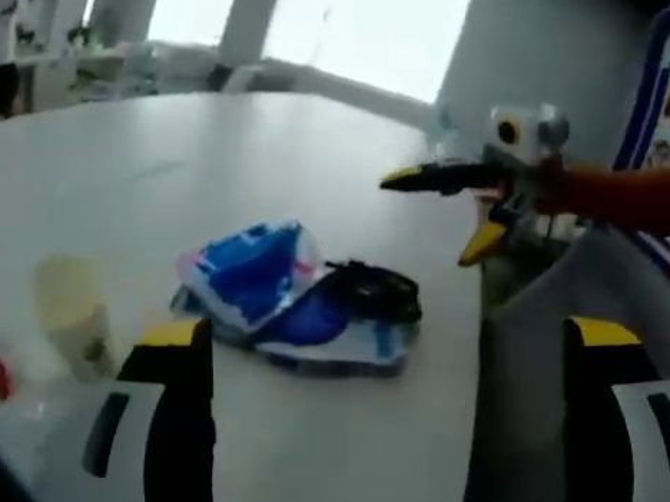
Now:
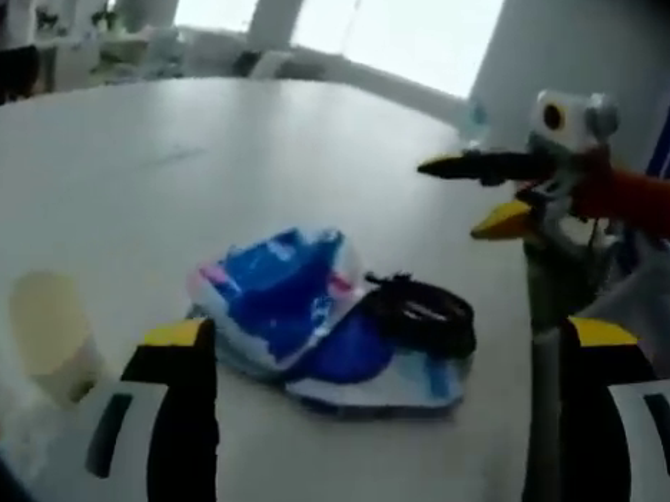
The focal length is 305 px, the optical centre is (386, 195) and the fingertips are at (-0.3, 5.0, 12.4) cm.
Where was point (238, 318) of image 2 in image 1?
[217, 289]
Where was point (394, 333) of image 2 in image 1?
[349, 305]
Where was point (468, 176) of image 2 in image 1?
[428, 188]
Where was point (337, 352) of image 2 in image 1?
[299, 320]
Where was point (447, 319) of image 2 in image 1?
[394, 293]
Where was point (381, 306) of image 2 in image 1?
[338, 285]
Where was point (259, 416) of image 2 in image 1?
[231, 374]
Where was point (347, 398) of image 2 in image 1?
[307, 354]
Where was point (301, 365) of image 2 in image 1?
[269, 328]
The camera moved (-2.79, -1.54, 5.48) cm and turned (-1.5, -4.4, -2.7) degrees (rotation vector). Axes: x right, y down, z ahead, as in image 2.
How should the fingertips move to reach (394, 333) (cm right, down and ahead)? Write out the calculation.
Same point in image 1: (349, 305)
Lens distortion: too large to triangulate
Depth by eye ≈ 24.3 cm
Right of the camera ≈ 0.7 cm
Down from the camera ≈ 12.0 cm
Offset = (right, down, depth) - fingertips = (0.7, 12.0, 24.3) - (-0.3, 5.0, 12.4) = (1.0, 7.0, 11.9) cm
Between the fingers? no
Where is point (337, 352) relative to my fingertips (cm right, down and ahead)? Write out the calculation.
Same point in image 1: (299, 320)
Lens distortion: too large to triangulate
Depth by eye ≈ 20.8 cm
Right of the camera ≈ -3.7 cm
Down from the camera ≈ 12.0 cm
Offset = (right, down, depth) - fingertips = (-3.7, 12.0, 20.8) - (-0.3, 5.0, 12.4) = (-3.4, 7.0, 8.4) cm
Between the fingers? no
